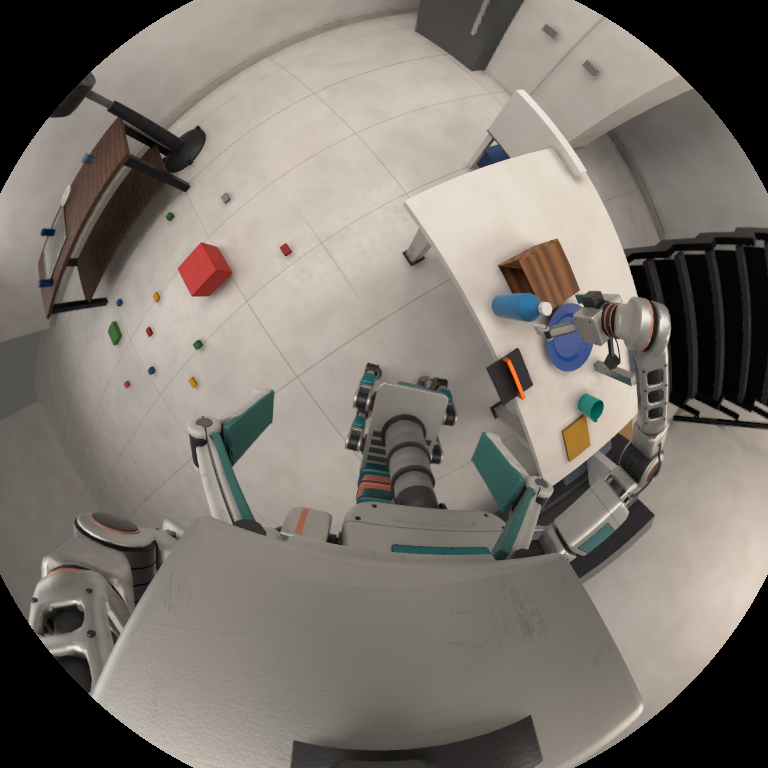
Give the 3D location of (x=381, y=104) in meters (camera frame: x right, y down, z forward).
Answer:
(-0.017, -1.923, 1.023)

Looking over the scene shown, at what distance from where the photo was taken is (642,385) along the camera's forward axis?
277mm

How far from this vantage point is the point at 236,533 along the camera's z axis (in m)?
0.041

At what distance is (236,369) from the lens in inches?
61.57

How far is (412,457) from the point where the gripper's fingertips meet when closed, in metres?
0.675

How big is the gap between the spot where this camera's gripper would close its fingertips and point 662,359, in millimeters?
443

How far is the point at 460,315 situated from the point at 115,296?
2.925m

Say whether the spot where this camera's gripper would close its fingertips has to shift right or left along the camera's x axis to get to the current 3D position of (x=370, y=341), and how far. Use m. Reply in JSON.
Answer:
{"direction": "left", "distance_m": 0.077}

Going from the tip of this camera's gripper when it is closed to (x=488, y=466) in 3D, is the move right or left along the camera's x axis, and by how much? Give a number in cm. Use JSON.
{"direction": "right", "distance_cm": 7.1}

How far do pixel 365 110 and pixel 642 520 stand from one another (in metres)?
3.760

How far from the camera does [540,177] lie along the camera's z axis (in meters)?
0.615

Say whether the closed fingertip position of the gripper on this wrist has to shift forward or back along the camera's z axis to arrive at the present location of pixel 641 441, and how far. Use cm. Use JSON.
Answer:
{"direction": "forward", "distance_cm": 15.9}

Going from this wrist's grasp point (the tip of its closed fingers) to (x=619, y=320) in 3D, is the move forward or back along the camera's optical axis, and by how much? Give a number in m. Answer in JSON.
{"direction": "forward", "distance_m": 0.112}

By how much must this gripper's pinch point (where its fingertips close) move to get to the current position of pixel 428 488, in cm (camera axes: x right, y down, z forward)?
(12.9, 26.4, 50.9)

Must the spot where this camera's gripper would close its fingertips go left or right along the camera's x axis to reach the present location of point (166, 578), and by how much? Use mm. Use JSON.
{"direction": "left", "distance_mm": 34}

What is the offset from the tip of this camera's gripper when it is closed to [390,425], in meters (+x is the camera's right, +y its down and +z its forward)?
(0.031, 0.142, 0.891)

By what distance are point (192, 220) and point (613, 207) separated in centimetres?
334.4

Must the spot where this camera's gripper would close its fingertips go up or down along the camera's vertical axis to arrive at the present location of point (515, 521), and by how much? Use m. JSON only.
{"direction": "down", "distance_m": 0.026}

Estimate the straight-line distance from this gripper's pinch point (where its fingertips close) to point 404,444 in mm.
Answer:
725

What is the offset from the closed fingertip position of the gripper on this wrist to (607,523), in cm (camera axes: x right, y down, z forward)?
(49.0, 27.4, 18.2)
